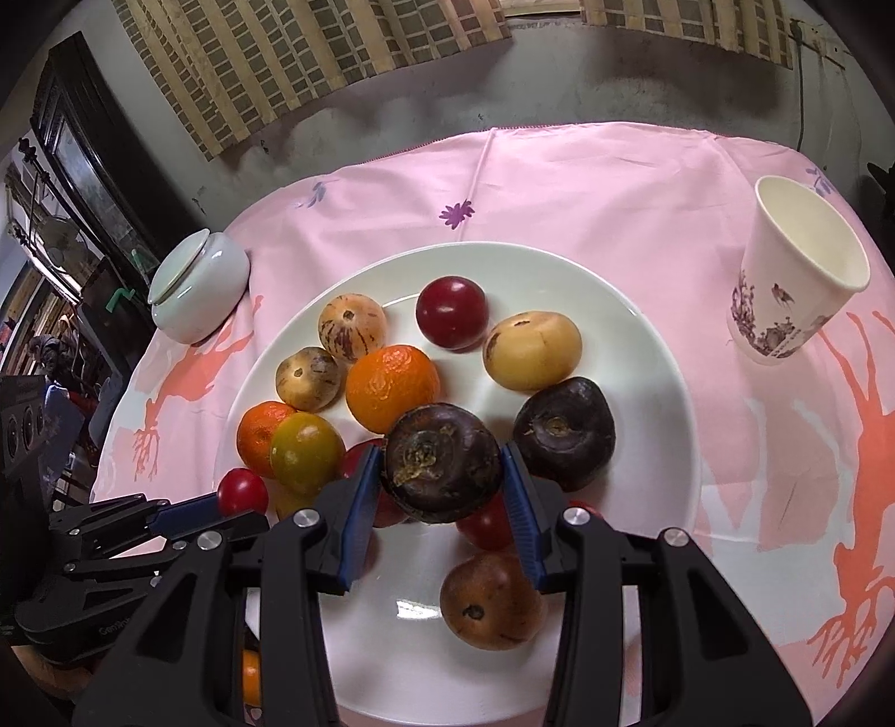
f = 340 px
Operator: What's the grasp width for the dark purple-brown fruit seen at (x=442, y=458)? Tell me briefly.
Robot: Roughly 3.8 cm.
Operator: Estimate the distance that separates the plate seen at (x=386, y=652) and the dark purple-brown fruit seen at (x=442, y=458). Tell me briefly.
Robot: Approximately 11.0 cm.
